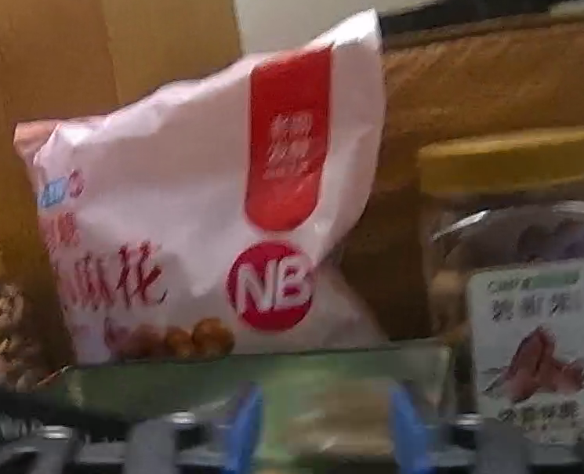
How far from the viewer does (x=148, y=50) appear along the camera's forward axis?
35.4 cm

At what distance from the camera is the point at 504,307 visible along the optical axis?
0.759 feet

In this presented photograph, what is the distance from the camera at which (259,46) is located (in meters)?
0.346

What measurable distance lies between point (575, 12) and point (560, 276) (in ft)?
0.573

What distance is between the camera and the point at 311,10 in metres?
0.335

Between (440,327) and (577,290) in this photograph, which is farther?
(440,327)

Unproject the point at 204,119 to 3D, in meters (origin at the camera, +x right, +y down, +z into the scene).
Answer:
(-0.045, -0.060, 0.294)

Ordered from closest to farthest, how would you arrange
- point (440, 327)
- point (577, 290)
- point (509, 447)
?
point (509, 447) < point (577, 290) < point (440, 327)

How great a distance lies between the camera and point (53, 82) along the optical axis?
368 millimetres

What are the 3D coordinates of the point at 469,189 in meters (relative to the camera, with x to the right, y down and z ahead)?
(0.074, -0.020, 0.237)

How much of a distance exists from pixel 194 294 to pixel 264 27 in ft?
0.558

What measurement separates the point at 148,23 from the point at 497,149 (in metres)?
0.238

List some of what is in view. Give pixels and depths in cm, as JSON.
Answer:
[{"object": "tin", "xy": [150, 381], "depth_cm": 28.0}]

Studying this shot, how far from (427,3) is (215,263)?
0.635ft

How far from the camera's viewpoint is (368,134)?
28.0 centimetres

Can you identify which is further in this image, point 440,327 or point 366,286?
point 366,286

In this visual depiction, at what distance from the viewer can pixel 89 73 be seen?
0.363m

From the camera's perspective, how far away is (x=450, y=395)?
0.746 ft
